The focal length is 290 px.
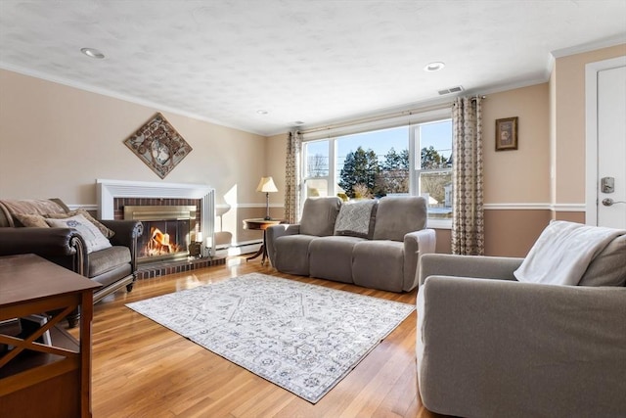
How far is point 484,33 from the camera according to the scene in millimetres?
2355

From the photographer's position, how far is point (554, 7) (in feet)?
6.69

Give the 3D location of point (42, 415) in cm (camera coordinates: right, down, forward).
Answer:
(-91, 69, 97)

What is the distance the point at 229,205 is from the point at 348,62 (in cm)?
317

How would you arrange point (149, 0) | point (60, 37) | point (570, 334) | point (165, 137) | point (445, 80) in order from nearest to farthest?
point (570, 334), point (149, 0), point (60, 37), point (445, 80), point (165, 137)

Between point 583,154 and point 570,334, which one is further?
point 583,154

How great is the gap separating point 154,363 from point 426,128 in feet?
13.2

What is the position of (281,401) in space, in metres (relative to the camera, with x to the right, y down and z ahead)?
(-0.14, 0.87, 1.30)

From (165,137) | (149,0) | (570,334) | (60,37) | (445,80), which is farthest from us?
(165,137)

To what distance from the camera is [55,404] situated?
3.27ft

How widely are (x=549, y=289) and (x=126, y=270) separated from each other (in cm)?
308

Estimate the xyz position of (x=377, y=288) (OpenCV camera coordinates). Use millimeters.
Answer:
(674, 834, 3049)

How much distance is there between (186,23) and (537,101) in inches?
144

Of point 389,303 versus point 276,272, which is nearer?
point 389,303

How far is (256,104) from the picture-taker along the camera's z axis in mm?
4023

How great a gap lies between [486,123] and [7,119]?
5.19 m

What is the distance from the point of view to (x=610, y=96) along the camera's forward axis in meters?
2.53

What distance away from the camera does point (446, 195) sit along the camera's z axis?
3893 mm

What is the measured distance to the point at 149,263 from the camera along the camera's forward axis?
389 cm

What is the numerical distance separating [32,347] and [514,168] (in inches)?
165

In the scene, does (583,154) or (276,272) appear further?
(276,272)

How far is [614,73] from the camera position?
8.23 ft

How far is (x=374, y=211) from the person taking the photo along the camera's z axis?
12.2 feet
